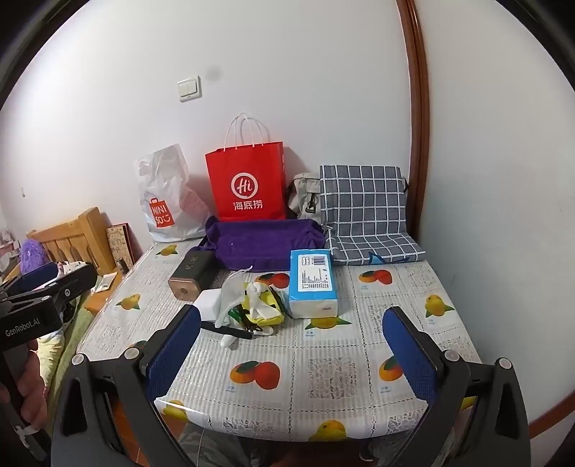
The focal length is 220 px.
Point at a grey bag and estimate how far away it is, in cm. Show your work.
Position in the image: (304, 188)
Endpoints: (304, 172), (304, 218)
Size in pixels = 218 - 172 = 46 px
Real size ~ 14.4 cm
Depth = focal length * real size / size in pixels = 220 * 14.4 / 46 = 68.9 cm
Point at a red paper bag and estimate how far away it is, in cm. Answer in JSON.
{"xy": [246, 175], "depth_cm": 64.1}
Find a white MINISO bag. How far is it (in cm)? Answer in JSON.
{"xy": [176, 214], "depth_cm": 62.4}
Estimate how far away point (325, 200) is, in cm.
60.8
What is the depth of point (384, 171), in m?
0.61
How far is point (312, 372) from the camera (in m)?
0.32
